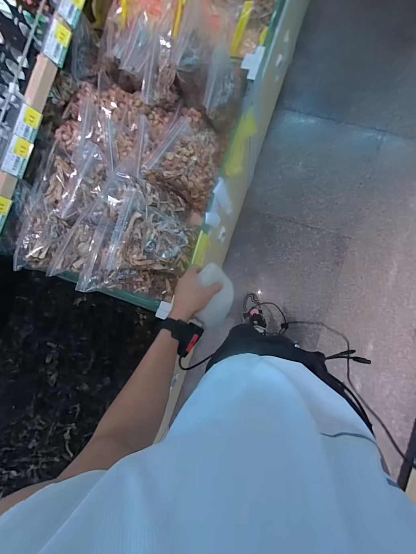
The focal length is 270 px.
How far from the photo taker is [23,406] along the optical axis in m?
0.708

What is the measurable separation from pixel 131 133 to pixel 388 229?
4.472 feet

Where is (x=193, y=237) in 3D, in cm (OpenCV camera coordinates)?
(-3.9, -10.4, 72.4)

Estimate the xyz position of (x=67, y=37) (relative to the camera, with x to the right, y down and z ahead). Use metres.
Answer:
(-0.309, -0.527, 0.603)

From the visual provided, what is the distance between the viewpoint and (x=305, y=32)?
1512mm

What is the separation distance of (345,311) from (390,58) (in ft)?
4.439

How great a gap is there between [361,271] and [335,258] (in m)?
0.153

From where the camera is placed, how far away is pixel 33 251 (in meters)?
0.657

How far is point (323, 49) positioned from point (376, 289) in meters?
1.284

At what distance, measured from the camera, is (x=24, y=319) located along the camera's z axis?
30.51 inches

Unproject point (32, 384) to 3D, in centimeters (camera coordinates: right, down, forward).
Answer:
(-47.6, 29.2, 74.6)

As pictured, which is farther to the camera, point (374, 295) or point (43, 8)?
point (374, 295)

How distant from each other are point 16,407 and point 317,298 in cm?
133.4

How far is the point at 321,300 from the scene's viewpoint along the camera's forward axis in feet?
4.794

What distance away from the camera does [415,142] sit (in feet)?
4.865

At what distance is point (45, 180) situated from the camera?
69.5cm

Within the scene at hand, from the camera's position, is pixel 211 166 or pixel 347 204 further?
pixel 347 204

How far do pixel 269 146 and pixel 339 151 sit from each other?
37.2cm

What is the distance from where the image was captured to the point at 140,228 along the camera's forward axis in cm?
65.1

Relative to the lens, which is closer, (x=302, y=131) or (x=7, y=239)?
(x=7, y=239)

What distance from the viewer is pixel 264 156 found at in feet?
4.881

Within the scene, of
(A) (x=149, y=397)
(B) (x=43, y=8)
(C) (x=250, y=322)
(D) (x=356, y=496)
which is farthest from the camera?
(C) (x=250, y=322)

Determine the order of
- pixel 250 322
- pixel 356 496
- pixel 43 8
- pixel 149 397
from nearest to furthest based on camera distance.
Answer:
1. pixel 356 496
2. pixel 149 397
3. pixel 43 8
4. pixel 250 322
